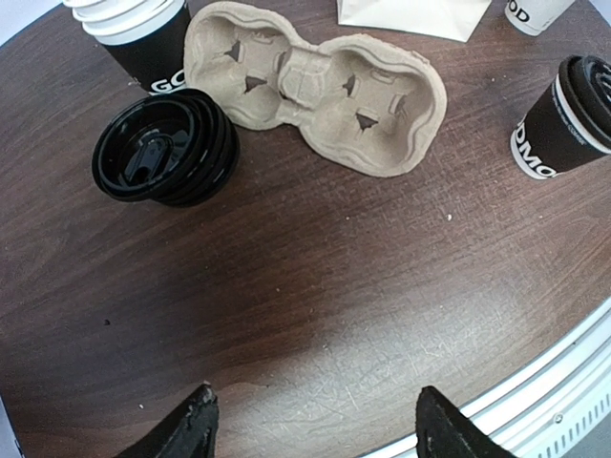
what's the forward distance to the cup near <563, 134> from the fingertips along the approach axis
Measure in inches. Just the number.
5.8

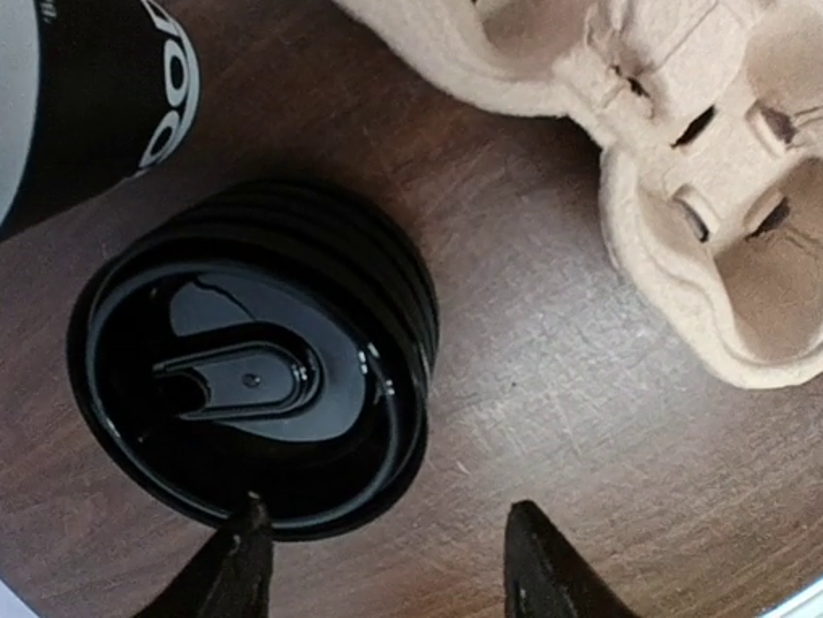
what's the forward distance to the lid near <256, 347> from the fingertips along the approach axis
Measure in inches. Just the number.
1.7

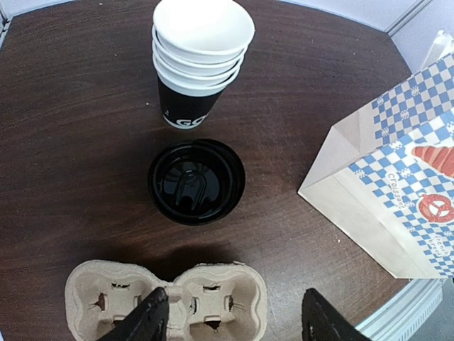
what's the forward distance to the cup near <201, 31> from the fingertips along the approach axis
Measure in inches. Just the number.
5.5

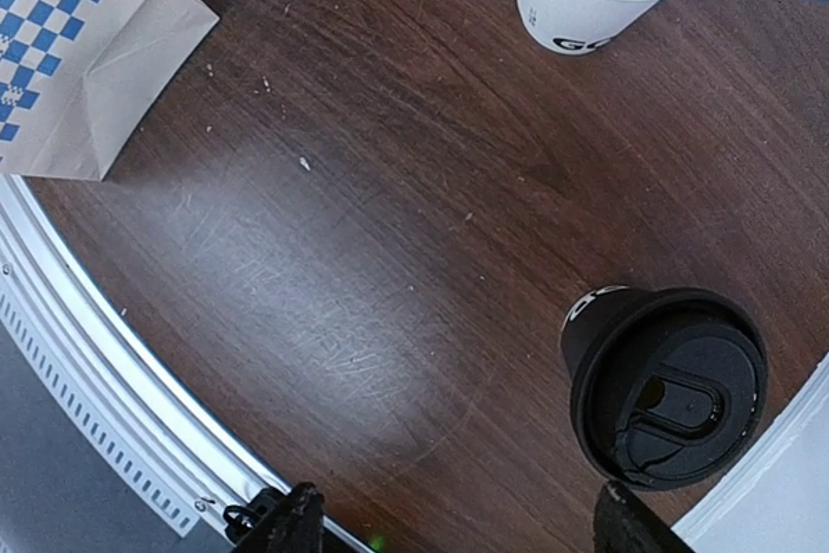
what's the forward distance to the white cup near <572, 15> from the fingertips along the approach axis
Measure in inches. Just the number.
6.4

